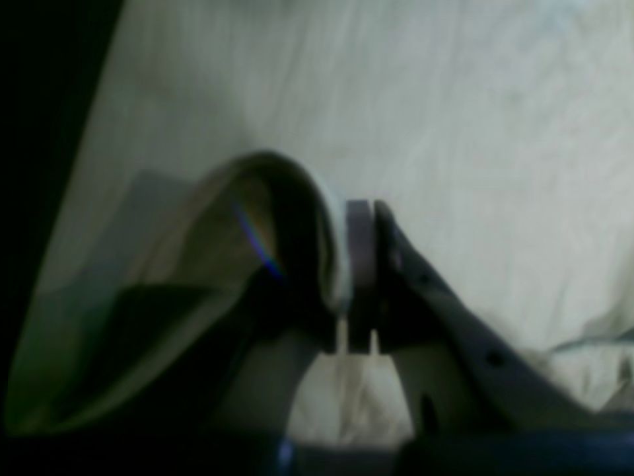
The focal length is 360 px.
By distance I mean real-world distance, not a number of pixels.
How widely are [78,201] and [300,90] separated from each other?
0.08 meters

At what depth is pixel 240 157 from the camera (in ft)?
0.40

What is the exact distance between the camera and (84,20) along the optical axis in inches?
4.16

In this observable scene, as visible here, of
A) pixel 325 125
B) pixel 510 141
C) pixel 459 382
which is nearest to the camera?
pixel 459 382

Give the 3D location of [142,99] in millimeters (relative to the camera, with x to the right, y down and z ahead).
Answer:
(-52, -41, 113)

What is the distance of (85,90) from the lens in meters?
0.11

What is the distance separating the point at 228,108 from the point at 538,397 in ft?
0.39

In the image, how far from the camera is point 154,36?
114mm

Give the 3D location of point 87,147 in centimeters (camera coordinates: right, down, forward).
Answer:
(-6.4, -2.5, 10.8)

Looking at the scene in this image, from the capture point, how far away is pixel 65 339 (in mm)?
103

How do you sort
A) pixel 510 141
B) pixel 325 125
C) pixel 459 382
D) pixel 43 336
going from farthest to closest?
pixel 510 141, pixel 325 125, pixel 43 336, pixel 459 382

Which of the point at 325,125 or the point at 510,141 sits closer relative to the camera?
the point at 325,125

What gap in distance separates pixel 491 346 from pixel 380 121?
0.12m

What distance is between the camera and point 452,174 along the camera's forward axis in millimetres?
183

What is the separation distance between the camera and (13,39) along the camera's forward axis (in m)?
0.10

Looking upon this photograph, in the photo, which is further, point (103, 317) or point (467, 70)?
point (467, 70)

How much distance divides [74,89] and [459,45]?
0.554 ft

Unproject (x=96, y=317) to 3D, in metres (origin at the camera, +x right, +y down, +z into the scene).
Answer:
(-0.061, 0.022, 0.106)

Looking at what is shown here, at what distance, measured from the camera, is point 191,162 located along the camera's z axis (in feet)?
0.39

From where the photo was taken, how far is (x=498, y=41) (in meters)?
0.20
